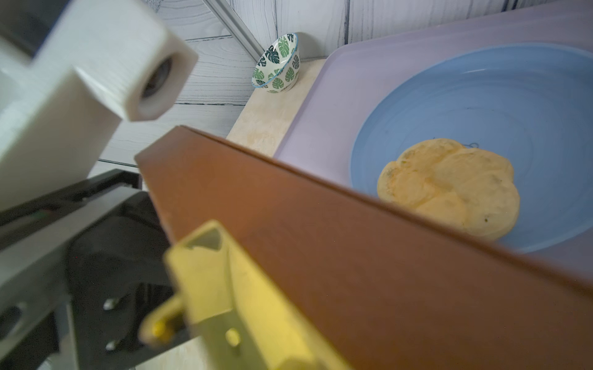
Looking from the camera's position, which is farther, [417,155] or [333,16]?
[333,16]

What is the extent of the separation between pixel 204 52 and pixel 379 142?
0.466 metres

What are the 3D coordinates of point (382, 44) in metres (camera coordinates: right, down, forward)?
(0.137, -0.219, 0.318)

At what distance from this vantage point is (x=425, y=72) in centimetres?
22.4

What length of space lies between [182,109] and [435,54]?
520 mm

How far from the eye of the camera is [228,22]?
0.472 meters

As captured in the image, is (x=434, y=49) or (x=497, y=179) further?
(x=434, y=49)

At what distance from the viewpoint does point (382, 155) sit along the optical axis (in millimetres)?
237

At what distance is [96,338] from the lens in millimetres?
65

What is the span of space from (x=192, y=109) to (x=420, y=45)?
1.610ft

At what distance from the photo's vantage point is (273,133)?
0.420 metres

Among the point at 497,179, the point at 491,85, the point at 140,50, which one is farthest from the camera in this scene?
the point at 491,85

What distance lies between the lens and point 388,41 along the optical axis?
31.2 centimetres

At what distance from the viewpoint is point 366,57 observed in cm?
33.1

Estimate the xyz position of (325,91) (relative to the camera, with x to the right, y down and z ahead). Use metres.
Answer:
(0.057, -0.174, 0.363)

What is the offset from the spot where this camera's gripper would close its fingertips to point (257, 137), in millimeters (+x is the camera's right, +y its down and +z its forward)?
(-80, -173, 358)

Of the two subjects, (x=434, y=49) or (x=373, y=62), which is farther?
(x=373, y=62)

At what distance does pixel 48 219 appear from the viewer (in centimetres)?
6.2

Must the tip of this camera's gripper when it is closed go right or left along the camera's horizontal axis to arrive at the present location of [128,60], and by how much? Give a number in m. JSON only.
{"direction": "left", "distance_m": 0.043}

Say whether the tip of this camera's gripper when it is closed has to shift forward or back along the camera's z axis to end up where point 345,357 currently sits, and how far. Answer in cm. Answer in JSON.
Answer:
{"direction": "back", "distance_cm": 5.7}

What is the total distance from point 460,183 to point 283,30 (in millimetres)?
440

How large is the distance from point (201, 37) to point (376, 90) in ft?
1.393

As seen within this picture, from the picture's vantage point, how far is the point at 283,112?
16.65 inches

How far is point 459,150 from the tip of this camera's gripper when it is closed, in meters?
0.176

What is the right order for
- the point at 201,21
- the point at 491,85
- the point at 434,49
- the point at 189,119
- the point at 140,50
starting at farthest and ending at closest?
the point at 189,119 > the point at 201,21 > the point at 434,49 > the point at 491,85 > the point at 140,50

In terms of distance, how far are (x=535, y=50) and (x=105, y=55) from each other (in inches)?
11.59

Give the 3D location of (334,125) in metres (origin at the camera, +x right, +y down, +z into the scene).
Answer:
(0.063, -0.104, 0.322)
